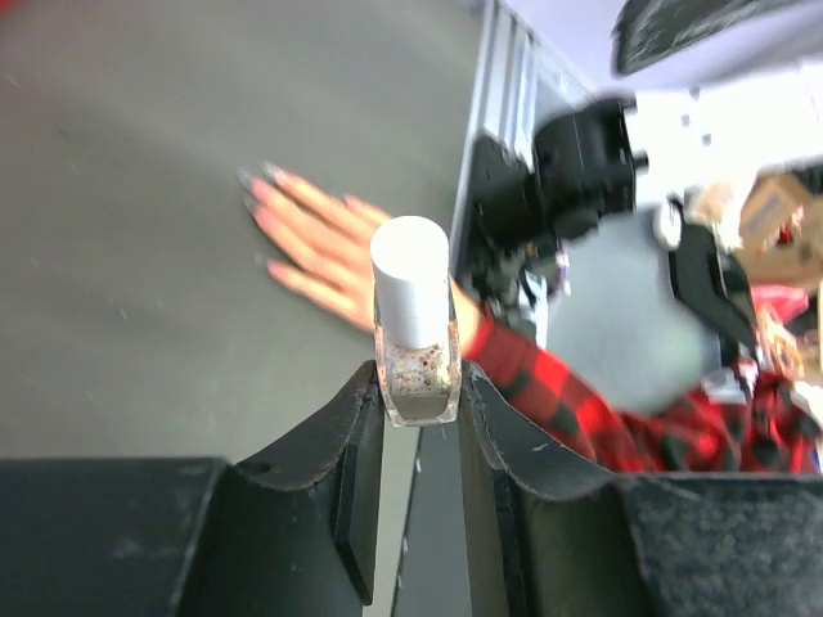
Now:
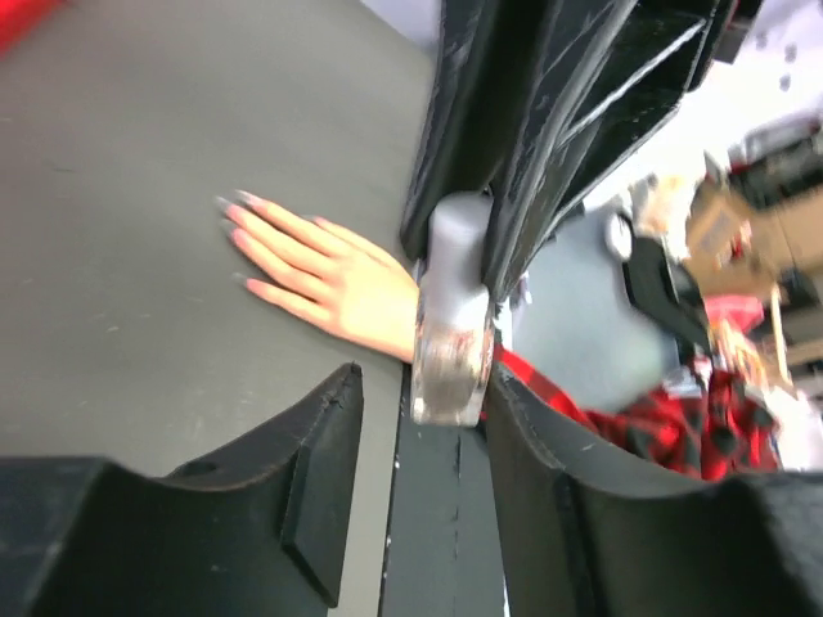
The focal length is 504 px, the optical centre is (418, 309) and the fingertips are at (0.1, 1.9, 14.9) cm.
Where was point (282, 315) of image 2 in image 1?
[304, 303]
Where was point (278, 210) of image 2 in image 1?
[306, 188]
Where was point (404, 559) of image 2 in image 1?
[420, 563]
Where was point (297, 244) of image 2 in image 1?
[324, 227]
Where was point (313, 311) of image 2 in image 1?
[337, 300]
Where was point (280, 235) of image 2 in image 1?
[307, 217]
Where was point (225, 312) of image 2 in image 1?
[246, 299]
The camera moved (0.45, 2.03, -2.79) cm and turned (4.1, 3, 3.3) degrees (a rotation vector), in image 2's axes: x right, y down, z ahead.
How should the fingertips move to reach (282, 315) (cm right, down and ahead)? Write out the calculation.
Match in image 1: (304, 303)
Lens distortion: small
Without the rotation = (304, 303) rotated by (-4.1, -3, -3.3) degrees = (277, 347)
Shift in y = 347 - 315 = 32 px
Pixels from centre = 347 - 309 = 38 px
Depth = (focal length × move down - pixels from centre × move ahead) / shift = (504 × 2.03 - 38 × (-2.79)) / 32 = (1023.12 - (-106.02)) / 32 = 1129.14 / 32 = 35.3 cm
Right of the camera = (x - centre x) × depth / focal length = (282 - 418) × 35.3 / 504 = -9.5 cm
Down from the camera = (y - centre y) × depth / focal length = (315 - 309) × 35.3 / 504 = 0.4 cm
Offset = (right, down, depth) - fingertips = (-9.5, 0.4, 35.3) - (0.1, 1.9, 14.9) = (-9.6, -1.5, 20.4) cm
Would the fingertips close on that exact spot? no
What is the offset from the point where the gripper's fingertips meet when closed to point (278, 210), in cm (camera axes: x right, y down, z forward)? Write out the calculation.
Match in image 1: (306, 188)
Lens distortion: small
Without the rotation = (306, 188) rotated by (-4.1, -3, -3.3) degrees = (274, 232)
Shift in y = 232 - 210 = 22 px
Pixels from centre = 232 - 309 = -77 px
Depth = (focal length × move down - pixels from centre × move ahead) / shift = (504 × 2.03 - (-77) × (-2.79)) / 22 = (1023.12 - 214.83) / 22 = 808.29 / 22 = 36.7 cm
Right of the camera = (x - centre x) × depth / focal length = (278 - 418) × 36.7 / 504 = -10.2 cm
Down from the camera = (y - centre y) × depth / focal length = (210 - 309) × 36.7 / 504 = -7.2 cm
Offset = (right, down, depth) - fingertips = (-10.2, -7.2, 36.7) - (0.1, 1.9, 14.9) = (-10.3, -9.1, 21.8) cm
Would the fingertips close on that exact spot? no
